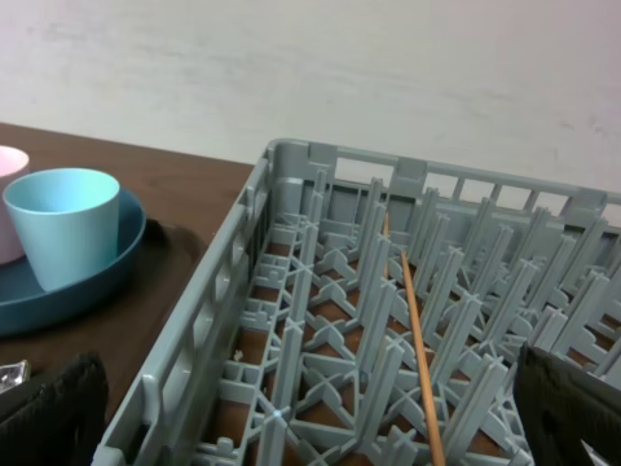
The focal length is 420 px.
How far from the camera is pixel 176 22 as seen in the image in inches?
20.97

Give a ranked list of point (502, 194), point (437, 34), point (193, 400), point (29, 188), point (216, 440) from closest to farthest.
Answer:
point (193, 400)
point (216, 440)
point (29, 188)
point (437, 34)
point (502, 194)

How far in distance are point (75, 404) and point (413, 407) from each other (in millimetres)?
226

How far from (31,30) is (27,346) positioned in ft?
1.58

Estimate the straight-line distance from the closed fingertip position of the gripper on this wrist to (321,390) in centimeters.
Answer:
18.8

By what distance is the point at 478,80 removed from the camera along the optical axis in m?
0.53

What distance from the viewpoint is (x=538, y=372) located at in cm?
8.8

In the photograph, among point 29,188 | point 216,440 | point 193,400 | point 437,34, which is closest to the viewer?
point 193,400

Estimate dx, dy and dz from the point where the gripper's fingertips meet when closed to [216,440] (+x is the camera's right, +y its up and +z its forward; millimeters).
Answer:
(-54, -90, 154)

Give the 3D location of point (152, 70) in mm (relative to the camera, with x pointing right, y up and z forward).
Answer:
(-217, 222, 565)

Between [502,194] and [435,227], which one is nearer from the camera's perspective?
[435,227]

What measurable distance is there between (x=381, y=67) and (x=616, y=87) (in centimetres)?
28.7

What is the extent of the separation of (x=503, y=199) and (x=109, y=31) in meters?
0.59

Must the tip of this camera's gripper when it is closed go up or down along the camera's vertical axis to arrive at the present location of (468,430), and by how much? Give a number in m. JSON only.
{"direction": "down", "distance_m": 0.075}

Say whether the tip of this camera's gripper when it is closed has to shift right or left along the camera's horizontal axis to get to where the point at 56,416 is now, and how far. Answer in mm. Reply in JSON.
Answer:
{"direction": "left", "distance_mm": 45}

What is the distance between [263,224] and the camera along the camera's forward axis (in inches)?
15.52

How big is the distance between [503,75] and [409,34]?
129 mm

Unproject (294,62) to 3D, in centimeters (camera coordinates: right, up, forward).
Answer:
(-2.1, 22.0, 54.1)

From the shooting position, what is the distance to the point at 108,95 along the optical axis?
23.16 inches

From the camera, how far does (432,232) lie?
41.0 centimetres

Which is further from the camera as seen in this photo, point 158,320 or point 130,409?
point 158,320

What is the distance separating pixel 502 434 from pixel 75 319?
0.31 metres

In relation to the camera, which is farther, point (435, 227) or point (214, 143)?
point (214, 143)

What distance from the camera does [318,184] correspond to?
443 millimetres

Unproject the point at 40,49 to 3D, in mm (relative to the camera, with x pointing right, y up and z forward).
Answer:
(-375, 254, 568)

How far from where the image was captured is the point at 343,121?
22.47 inches

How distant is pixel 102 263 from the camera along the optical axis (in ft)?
1.04
